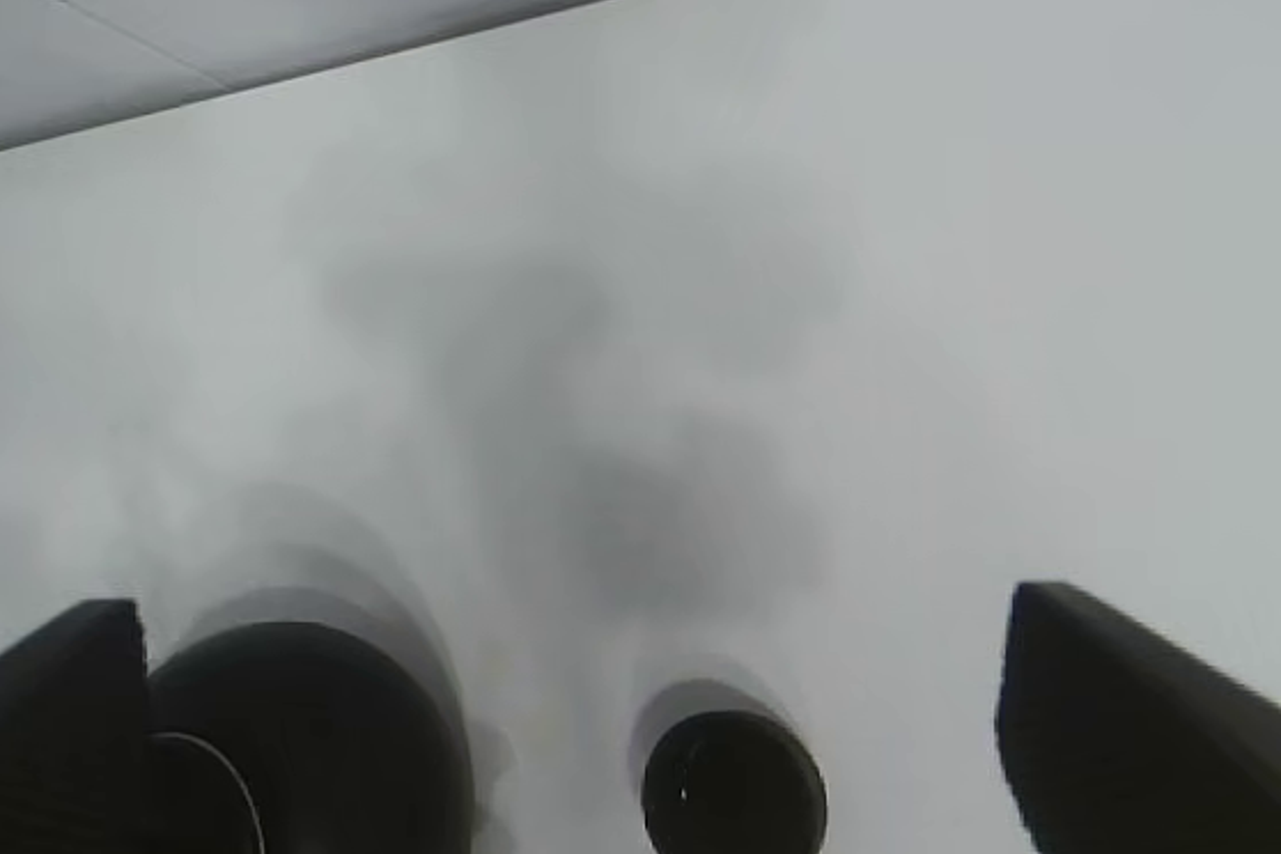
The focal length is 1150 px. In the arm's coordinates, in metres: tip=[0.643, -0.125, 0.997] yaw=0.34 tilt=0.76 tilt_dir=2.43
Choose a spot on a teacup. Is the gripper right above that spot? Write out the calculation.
Teacup: at (733, 804)
Spot straight below the gripper: (882, 679)
Error right in the picture ≈ -0.043 m
Error up in the picture ≈ -0.035 m
Picture right, in the arm's axes = (cos(yaw), sin(yaw)) = (cos(0.34), sin(0.34)) = (0.943, 0.333)
Picture up, in the arm's axes = (-sin(yaw), cos(yaw)) = (-0.333, 0.943)
Move = error right · picture right + error up · picture up = -0.043 · (0.943, 0.333) + (-0.035) · (-0.333, 0.943) = (-0.029, -0.047) m
Goal = tip + move = (0.643, -0.125) + (-0.029, -0.047) = (0.614, -0.172) m
Distance to move = √((-0.029)² + (-0.047)²) = 0.055 m
Lined up (within 0.02 m)? 0.055 ≥ 0.02, so no
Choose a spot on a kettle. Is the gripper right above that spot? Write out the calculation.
Kettle: at (304, 790)
Spot straight below the gripper: (882, 679)
Error right in the picture ≈ -0.147 m
Error up in the picture ≈ -0.030 m
Picture right, in the arm's axes = (cos(yaw), sin(yaw)) = (cos(0.34), sin(0.34)) = (0.943, 0.333)
Picture up, in the arm's axes = (-sin(yaw), cos(yaw)) = (-0.333, 0.943)
Move = error right · picture right + error up · picture up = -0.147 · (0.943, 0.333) + (-0.030) · (-0.333, 0.943) = (-0.129, -0.077) m
Goal = tip + move = (0.643, -0.125) + (-0.129, -0.077) = (0.514, -0.202) m
Distance to move = √((-0.129)² + (-0.077)²) = 0.150 m
Lined up (within 0.02 m)? 0.150 ≥ 0.02, so no
